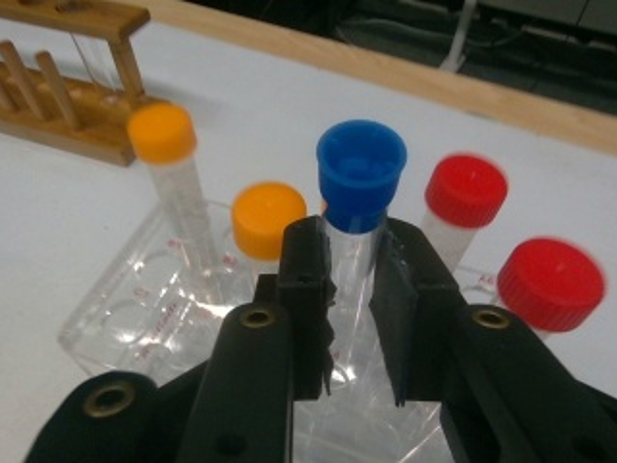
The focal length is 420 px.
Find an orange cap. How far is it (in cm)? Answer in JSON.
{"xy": [270, 205], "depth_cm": 11.4}
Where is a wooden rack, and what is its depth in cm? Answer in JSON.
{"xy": [49, 108], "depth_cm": 30.8}
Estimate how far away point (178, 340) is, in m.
0.144
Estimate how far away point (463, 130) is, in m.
0.342
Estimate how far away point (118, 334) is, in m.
0.143
